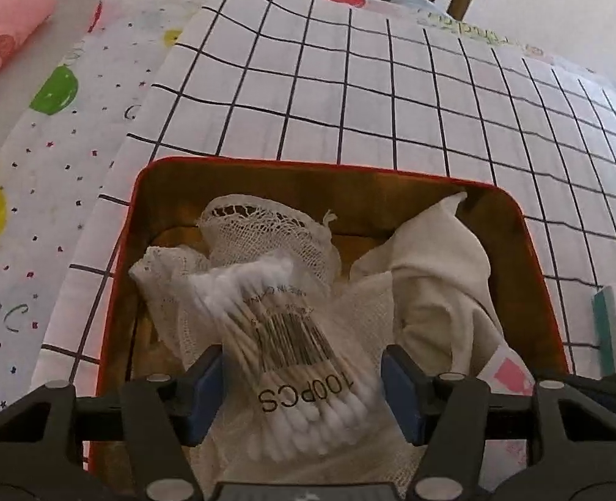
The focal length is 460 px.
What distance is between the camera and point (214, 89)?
12.04 inches

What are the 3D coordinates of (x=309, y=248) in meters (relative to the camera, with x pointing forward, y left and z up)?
(0.190, -0.001, 0.001)

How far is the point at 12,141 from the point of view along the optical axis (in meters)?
0.256

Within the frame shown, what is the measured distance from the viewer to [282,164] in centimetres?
20.2

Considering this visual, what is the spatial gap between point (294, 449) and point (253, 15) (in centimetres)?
34.5

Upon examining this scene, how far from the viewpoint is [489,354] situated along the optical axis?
175 mm

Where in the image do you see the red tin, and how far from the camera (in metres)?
(520, 277), 0.202 metres

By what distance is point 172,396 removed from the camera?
0.097 meters

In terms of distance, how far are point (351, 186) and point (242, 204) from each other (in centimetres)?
5.2

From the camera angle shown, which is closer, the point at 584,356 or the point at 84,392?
the point at 84,392

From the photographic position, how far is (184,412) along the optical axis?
3.59 inches

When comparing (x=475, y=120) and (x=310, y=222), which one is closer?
(x=310, y=222)

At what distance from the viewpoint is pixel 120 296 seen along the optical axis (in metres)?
0.158

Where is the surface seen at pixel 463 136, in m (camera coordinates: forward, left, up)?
(0.328, -0.119, 0.087)

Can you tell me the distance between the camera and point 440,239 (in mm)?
198

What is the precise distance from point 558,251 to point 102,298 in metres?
0.285

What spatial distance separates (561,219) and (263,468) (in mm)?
277

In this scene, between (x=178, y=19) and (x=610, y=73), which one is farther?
(x=610, y=73)
